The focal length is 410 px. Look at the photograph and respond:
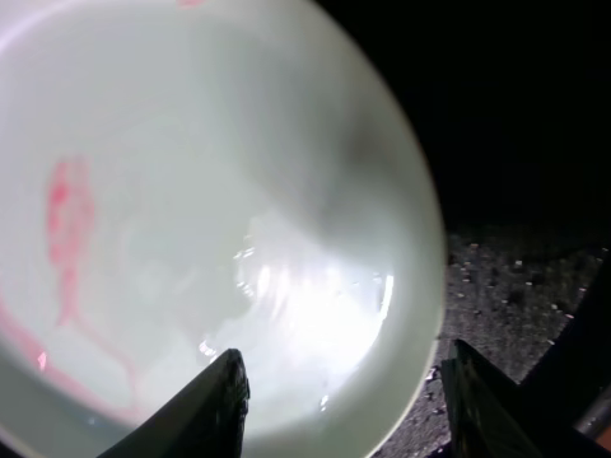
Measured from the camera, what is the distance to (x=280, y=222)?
0.13 m

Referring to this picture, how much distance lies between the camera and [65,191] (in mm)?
143

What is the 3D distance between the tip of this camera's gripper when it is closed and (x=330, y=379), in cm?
5.5

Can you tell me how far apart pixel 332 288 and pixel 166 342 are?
65 millimetres

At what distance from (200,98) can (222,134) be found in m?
0.01

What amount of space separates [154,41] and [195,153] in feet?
0.11

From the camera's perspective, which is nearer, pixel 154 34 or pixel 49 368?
pixel 154 34

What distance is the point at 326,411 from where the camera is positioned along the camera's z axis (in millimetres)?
151

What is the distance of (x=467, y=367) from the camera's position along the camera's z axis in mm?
77

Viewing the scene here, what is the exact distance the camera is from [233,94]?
124 millimetres

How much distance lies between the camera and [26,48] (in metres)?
0.13

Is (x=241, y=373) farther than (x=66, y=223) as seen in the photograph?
No

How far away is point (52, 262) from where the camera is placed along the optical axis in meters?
0.15

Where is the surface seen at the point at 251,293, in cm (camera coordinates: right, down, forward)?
(-1.8, 2.2, 14.2)

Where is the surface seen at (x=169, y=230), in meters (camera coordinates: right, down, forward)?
(-0.044, 0.001, 0.139)

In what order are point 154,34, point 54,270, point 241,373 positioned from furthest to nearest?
point 54,270, point 154,34, point 241,373

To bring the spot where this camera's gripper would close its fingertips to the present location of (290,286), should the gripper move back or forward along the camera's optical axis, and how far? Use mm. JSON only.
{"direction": "forward", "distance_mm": 43}

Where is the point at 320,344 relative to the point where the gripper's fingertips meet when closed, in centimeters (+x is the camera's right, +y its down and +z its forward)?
(-0.1, 0.5, 4.8)

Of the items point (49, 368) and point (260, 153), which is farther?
point (49, 368)

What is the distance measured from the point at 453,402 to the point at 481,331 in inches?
2.03

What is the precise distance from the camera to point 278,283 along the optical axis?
0.14 metres

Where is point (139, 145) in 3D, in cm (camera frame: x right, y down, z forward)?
(-5.2, -2.6, 13.3)

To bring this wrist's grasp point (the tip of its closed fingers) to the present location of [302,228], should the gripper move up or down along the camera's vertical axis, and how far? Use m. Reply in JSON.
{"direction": "up", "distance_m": 0.035}

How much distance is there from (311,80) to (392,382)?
0.335 ft

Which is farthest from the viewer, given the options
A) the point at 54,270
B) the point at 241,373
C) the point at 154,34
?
the point at 54,270

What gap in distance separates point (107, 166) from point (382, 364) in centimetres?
11.2

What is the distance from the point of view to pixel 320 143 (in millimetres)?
122
